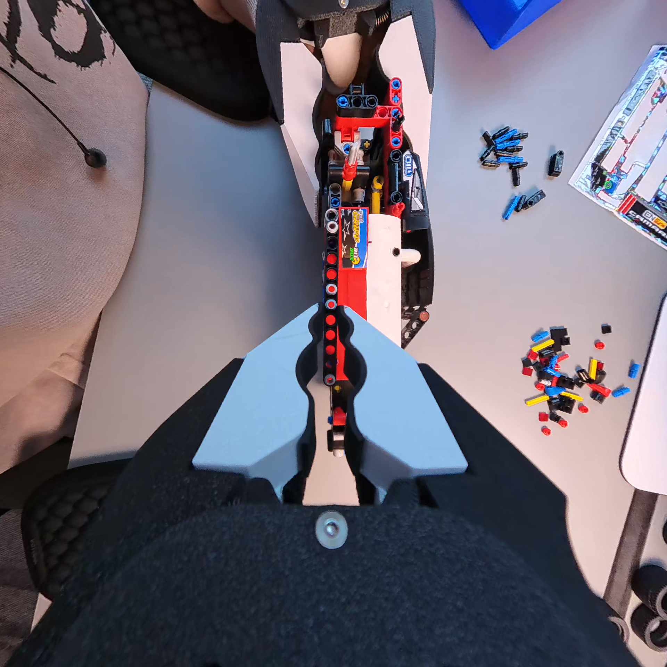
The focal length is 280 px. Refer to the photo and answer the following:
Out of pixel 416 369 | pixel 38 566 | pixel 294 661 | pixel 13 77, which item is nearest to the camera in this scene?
pixel 294 661

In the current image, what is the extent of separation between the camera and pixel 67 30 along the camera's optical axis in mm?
198

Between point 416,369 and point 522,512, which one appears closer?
point 522,512

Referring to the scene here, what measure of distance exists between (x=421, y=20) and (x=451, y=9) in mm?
182

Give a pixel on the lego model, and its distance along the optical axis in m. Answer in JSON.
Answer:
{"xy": [357, 238], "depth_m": 0.154}

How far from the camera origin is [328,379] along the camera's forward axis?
14.9 cm

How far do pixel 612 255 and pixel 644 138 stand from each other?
0.122 m

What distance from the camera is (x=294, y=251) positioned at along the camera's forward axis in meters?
0.275

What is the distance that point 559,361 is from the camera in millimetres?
290

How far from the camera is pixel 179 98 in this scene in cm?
26.2

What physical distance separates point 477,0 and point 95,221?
0.385 metres

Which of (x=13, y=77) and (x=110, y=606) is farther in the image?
(x=13, y=77)

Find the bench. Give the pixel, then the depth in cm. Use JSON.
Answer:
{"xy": [216, 252], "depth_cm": 27.1}

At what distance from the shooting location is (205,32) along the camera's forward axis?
243 millimetres

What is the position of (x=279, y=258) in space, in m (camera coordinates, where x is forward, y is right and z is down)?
(0.274, -0.053, -0.073)

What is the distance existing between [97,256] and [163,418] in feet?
0.520

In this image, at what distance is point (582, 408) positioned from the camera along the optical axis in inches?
11.59

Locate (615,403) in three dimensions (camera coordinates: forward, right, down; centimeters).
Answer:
(29.9, 30.2, 7.5)

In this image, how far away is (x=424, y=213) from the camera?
6.49 inches
